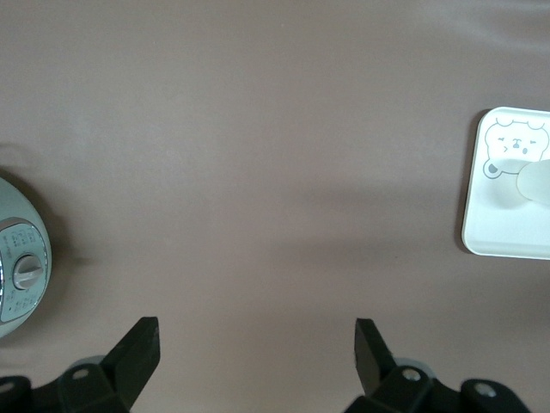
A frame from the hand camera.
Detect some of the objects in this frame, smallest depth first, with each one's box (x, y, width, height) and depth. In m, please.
1. white appliance with knob: [0, 179, 52, 158]; 0.389 m
2. white rectangular tray: [462, 108, 88, 151]; 0.509 m

